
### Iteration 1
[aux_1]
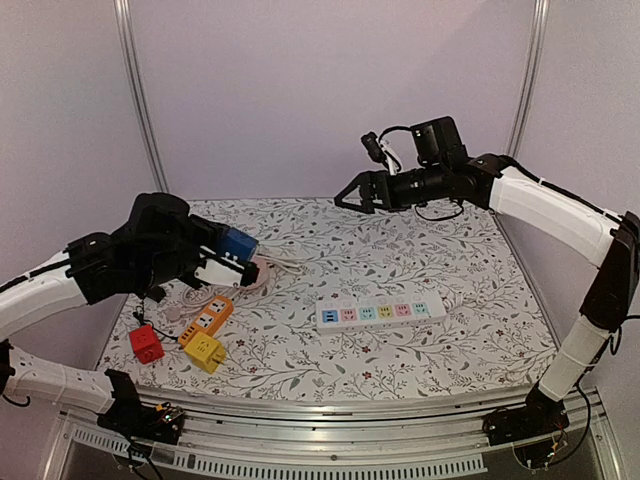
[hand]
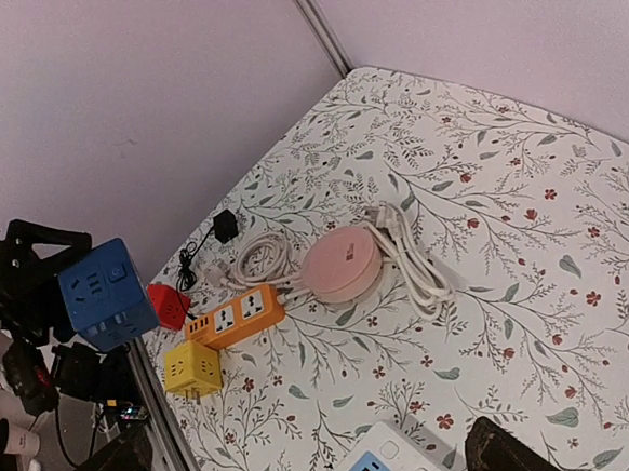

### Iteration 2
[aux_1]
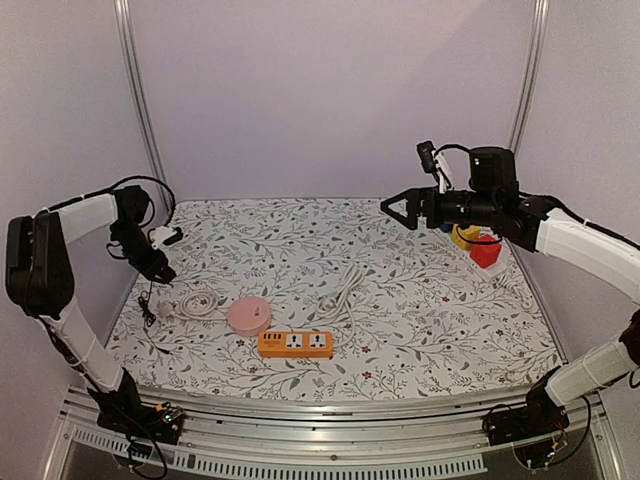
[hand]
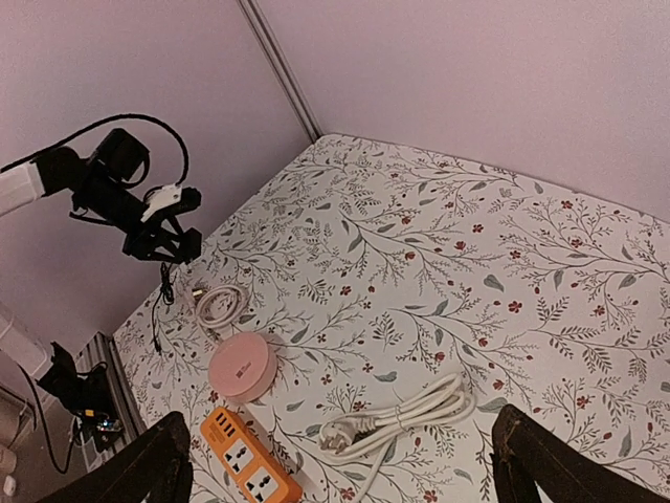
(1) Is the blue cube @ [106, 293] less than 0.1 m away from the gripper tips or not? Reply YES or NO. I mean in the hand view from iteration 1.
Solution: NO
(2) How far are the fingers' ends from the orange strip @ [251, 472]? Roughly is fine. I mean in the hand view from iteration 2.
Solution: The fingertips are 0.33 m from the orange strip @ [251, 472].
